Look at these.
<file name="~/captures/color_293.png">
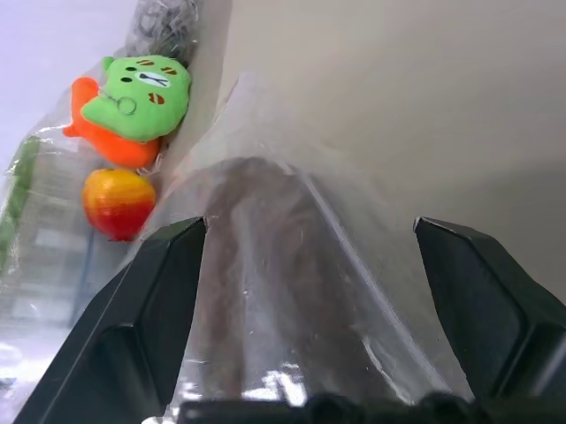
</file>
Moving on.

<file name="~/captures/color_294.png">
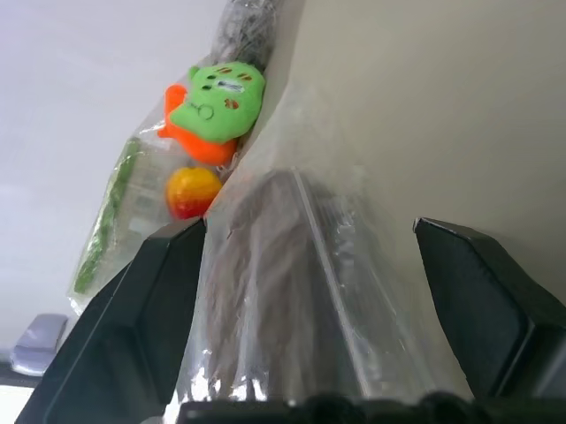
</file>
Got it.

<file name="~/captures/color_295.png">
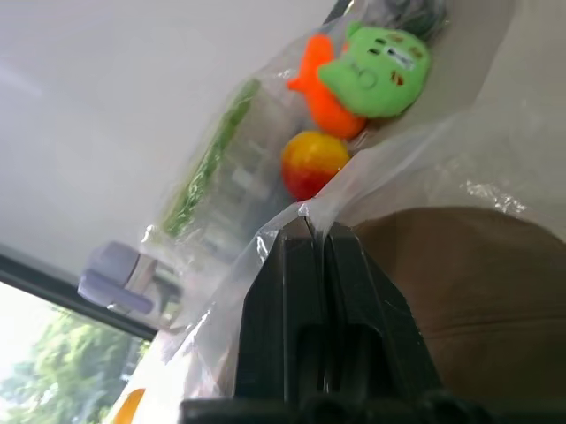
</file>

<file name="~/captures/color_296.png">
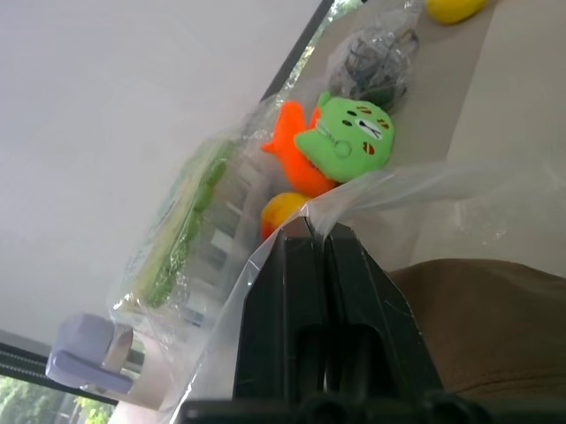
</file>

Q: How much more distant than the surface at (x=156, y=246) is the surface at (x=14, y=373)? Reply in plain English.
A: Estimated 340 mm.
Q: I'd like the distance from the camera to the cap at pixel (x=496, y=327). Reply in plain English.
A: Its depth is about 136 mm.
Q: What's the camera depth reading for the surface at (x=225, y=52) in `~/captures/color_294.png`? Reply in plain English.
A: Around 408 mm.
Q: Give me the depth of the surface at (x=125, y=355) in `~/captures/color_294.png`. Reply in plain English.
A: About 63 mm.
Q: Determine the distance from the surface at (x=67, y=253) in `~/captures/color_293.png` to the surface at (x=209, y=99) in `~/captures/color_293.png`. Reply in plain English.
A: Roughly 206 mm.
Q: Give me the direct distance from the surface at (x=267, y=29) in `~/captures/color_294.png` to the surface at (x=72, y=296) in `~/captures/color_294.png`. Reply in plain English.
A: ~353 mm
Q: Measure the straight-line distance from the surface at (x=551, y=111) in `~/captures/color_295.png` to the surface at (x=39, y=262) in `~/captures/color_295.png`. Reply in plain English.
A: About 984 mm apart.
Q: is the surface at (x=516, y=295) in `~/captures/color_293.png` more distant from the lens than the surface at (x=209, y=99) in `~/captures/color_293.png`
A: no
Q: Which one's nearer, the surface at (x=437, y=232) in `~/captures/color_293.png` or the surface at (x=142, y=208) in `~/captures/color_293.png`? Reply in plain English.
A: That's the surface at (x=437, y=232) in `~/captures/color_293.png`.
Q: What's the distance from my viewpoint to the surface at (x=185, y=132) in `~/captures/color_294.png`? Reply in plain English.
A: I'd estimate 374 mm.
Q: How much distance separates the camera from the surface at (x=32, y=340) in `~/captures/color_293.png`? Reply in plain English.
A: The surface at (x=32, y=340) in `~/captures/color_293.png` sits about 294 mm away.
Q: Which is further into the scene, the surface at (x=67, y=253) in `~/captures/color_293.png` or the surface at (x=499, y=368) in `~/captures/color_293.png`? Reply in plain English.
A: The more distant is the surface at (x=67, y=253) in `~/captures/color_293.png`.
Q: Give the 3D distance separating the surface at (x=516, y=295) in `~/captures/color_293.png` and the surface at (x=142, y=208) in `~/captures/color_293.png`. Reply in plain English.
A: The distance is about 324 mm.
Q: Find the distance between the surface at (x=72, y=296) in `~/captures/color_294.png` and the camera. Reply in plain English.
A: Estimated at 359 mm.
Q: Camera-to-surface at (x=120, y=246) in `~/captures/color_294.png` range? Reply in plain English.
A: Somewhere near 377 mm.
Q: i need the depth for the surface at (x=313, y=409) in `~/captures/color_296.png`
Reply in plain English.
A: Approximately 53 mm.
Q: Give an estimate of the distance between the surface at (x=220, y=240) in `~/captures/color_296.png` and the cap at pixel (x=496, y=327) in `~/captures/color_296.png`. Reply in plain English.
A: About 264 mm, straight-line.
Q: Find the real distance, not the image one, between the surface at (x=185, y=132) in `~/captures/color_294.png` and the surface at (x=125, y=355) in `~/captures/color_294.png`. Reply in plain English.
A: 340 mm or so.
